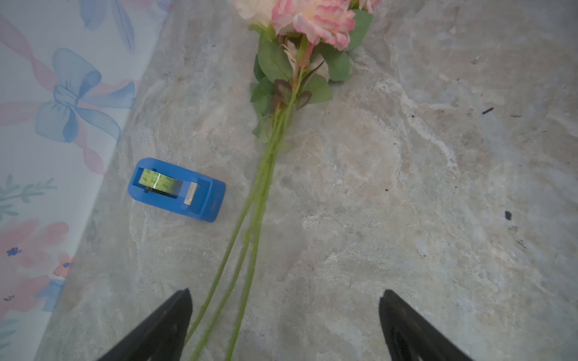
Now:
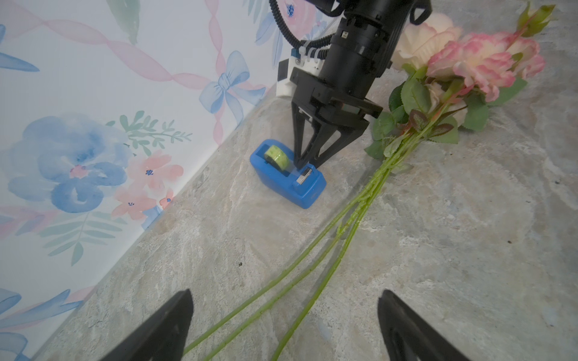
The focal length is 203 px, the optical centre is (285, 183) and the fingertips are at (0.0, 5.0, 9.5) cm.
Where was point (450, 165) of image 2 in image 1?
[330, 126]
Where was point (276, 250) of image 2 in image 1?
[196, 280]
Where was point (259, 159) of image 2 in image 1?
[137, 189]
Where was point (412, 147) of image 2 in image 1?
[287, 122]
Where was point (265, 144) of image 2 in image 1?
[139, 167]
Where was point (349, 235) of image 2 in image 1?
[256, 237]
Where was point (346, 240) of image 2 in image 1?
[254, 243]
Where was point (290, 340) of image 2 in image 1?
out of view
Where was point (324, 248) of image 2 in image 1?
[239, 258]
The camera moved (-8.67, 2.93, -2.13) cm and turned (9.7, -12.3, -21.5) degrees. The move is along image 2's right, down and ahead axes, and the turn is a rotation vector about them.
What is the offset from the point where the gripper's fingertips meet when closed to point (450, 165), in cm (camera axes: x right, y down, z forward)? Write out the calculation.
Match in image 1: (330, 126)
Lens distortion: small
Corrected for the turn = (330, 126) rotated by (-9.7, 12.3, 21.5) degrees = (389, 188)
Shift in x = 389 - 450 = -61 px
Pixels from centre = 389 - 285 = 104 px
Depth = (focal length * move right - pixels from centre * move ahead) / shift = (203 * (-8.67) - 104 * (-2.13)) / (-61) = (-1760.01 - (-221.52)) / (-61) = -1538.49 / (-61) = 25.2 cm
Right of the camera ~ 20.6 cm
Down from the camera ~ -2.1 cm
From the fingertips = (right, down, depth) - fingertips = (20.6, -2.1, 25.2) - (0.0, 5.0, 9.5) = (20.6, -7.1, 15.7) cm
Between the fingers? no
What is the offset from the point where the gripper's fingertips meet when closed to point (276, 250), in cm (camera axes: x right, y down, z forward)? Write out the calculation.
Match in image 1: (196, 280)
Lens distortion: small
Corrected for the turn = (196, 280) rotated by (-9.7, 12.3, 21.5) degrees = (204, 282)
Shift in x = 204 - 276 = -72 px
Pixels from centre = 204 - 285 = -81 px
Depth = (focal length * move right - pixels from centre * move ahead) / shift = (203 * (-8.67) - (-81) * (-2.13)) / (-72) = (-1760.01 - 172.53) / (-72) = -1932.54 / (-72) = 26.8 cm
Right of the camera ~ -1.1 cm
Down from the camera ~ 8.3 cm
From the fingertips = (right, down, depth) - fingertips = (-1.1, 8.3, 26.8) - (0.0, 5.0, 9.5) = (-1.1, 3.3, 17.3) cm
Between the fingers? no
